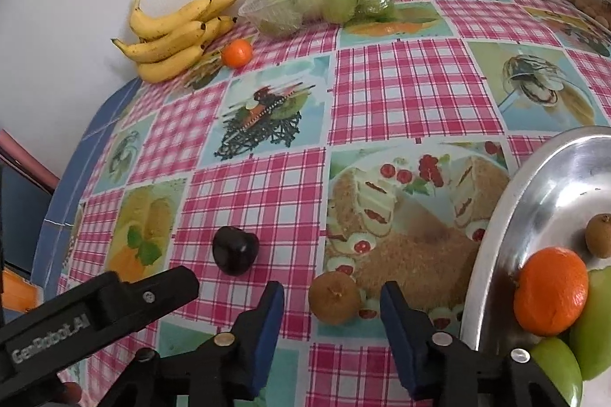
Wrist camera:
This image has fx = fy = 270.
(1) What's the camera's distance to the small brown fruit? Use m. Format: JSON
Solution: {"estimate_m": 0.118}
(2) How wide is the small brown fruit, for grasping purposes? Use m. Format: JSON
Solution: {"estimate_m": 0.024}
